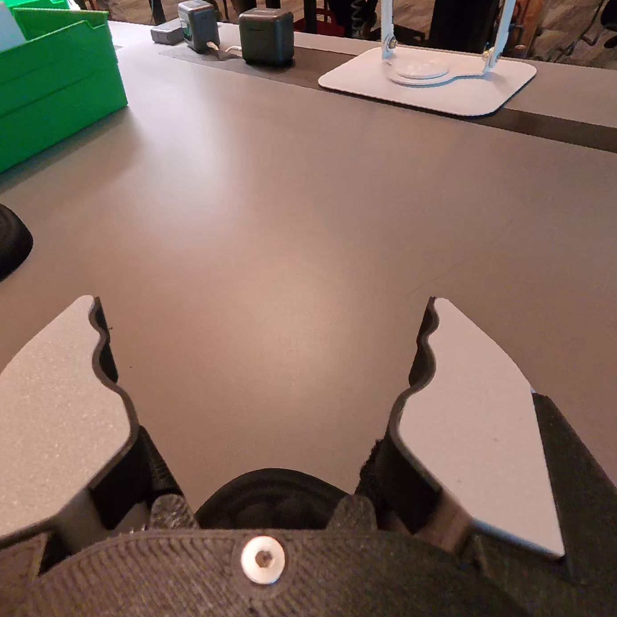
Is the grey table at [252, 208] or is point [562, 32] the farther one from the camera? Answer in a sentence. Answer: Point [562, 32] is further away.
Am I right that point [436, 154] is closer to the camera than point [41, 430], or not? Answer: no
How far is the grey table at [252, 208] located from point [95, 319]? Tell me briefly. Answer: Just about 23.5 cm.
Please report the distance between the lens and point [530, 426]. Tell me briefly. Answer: 8.1 cm or so.
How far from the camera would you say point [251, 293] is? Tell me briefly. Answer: About 25.3 cm from the camera.
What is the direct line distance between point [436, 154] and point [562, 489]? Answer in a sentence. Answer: I'd say 35.1 cm.
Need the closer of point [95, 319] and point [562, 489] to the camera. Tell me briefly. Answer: Looks like point [562, 489].
